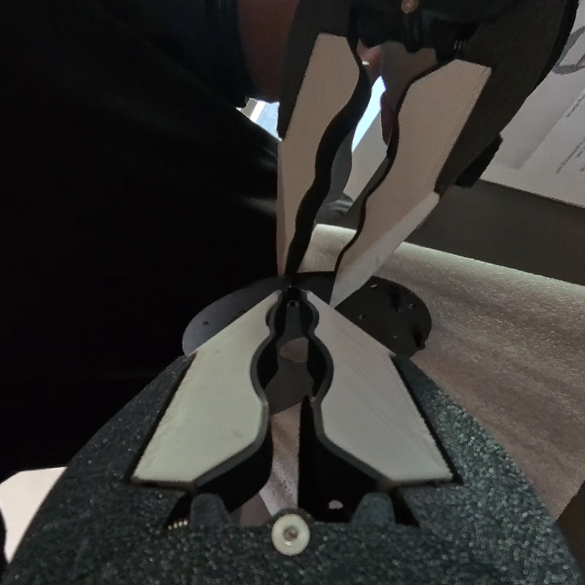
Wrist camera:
Prompt: Depth of the spot at pixel [507, 564] from the viewer? Answer in meters.
Response: 0.05 m.

Prompt: Quick one: the spot at pixel [150, 164] or the spot at pixel [216, 480], which is farther out from the camera?
Response: The spot at pixel [150, 164].

Prompt: Looking at this photo, what's the depth of the spot at pixel [83, 405]? Answer in meters.
Response: 0.30 m.

Prompt: Given the spot at pixel [327, 50] and the spot at pixel [424, 407], return the one closer to the camera.
Response: The spot at pixel [424, 407].

Prompt: is the spot at pixel [1, 349] closer than 0.1 m to the camera
Response: No.

Prompt: Distance, the spot at pixel [327, 50] to the spot at pixel [507, 564]? Answer in meters.
Response: 0.17 m.

Prompt: What's the 3D distance the spot at pixel [150, 164] to the spot at pixel [83, 405]? Answer in meters.
Response: 0.23 m.

Prompt: What's the as-the-crow-flies distance from the spot at pixel [216, 480] to the spot at pixel [424, 407]? Answer in meters.
Response: 0.05 m.

